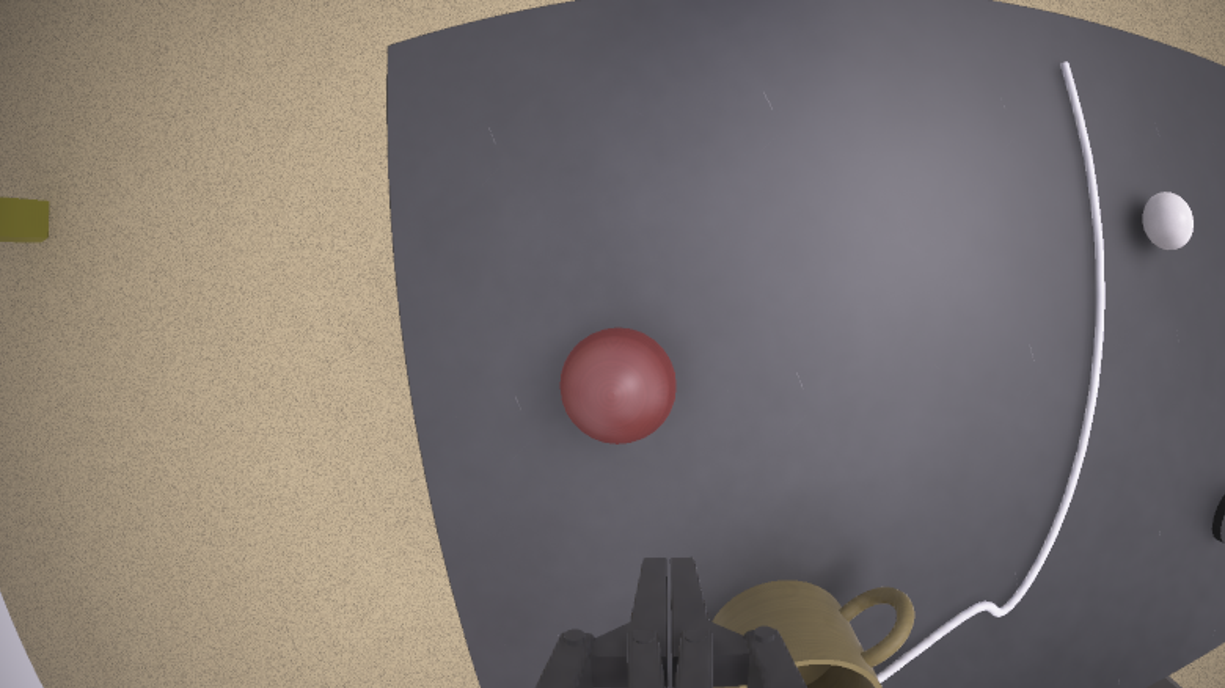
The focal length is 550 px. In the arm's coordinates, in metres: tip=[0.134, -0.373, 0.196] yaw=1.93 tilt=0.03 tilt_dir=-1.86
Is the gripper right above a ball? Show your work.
Ball: at (617, 385)
Going straight down, the gripper lands at: (672, 443)
Error right in the image ≈ -0.023 m
Error up in the image ≈ 0.041 m
Image right, in the arm's axes = (cos(yaw), sin(yaw)) = (cos(1.93), sin(1.93)) = (-0.352, 0.936)
Image up, in the arm's axes = (-sin(yaw), cos(yaw)) = (-0.936, -0.352)
Move = error right · image right + error up · image up = -0.023 · (-0.352, 0.936) + 0.041 · (-0.936, -0.352) = (-0.030, -0.036) m
Goal = tip + move = (0.134, -0.373) + (-0.030, -0.036) = (0.104, -0.409) m
Distance to move = √((-0.030)² + (-0.036)²) = 0.047 m
Lined up (within 0.02 m)? 0.047 ≥ 0.02, so no
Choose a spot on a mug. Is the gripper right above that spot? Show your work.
Mug: at (812, 643)
Going straight down, the gripper lands at: (672, 443)
Error right in the image ≈ 0.069 m
Error up in the image ≈ -0.088 m
Image right, in the arm's axes = (cos(yaw), sin(yaw)) = (cos(1.93), sin(1.93)) = (-0.352, 0.936)
Image up, in the arm's axes = (-sin(yaw), cos(yaw)) = (-0.936, -0.352)
Move = error right · image right + error up · image up = 0.069 · (-0.352, 0.936) + (-0.088) · (-0.936, -0.352) = (0.058, 0.096) m
Goal = tip + move = (0.134, -0.373) + (0.058, 0.096) = (0.192, -0.277) m
Distance to move = √(0.058² + 0.096²) = 0.112 m
Lined up (within 0.02 m)? 0.112 ≥ 0.02, so no
